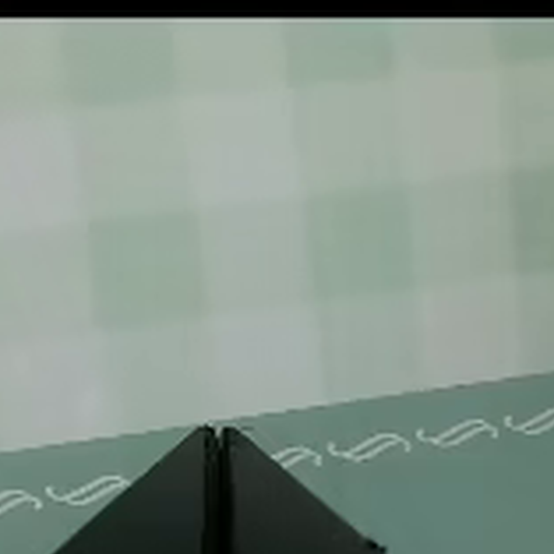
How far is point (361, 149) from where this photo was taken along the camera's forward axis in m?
0.31

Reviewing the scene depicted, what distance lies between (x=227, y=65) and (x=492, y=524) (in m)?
0.20

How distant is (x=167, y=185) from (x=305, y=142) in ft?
0.17

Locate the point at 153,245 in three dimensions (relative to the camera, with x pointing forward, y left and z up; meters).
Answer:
(0.301, 0.044, 0.011)

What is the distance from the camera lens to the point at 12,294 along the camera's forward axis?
293 millimetres

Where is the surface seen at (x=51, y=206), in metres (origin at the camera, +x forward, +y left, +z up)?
(0.295, 0.079, 0.025)

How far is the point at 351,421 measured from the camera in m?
0.32

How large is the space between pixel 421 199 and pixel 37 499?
0.583 ft

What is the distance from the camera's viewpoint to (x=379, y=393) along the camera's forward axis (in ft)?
1.04

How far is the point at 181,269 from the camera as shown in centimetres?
30.3

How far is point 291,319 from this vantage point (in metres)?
0.31

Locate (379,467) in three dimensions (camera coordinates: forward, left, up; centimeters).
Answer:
(31.8, -3.9, -7.2)

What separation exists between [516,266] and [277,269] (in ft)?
0.30

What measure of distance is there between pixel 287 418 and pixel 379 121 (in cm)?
11.3

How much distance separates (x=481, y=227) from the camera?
12.70 inches

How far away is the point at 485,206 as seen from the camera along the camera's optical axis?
32.3 centimetres

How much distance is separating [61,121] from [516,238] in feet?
0.56

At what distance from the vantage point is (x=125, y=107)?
298mm
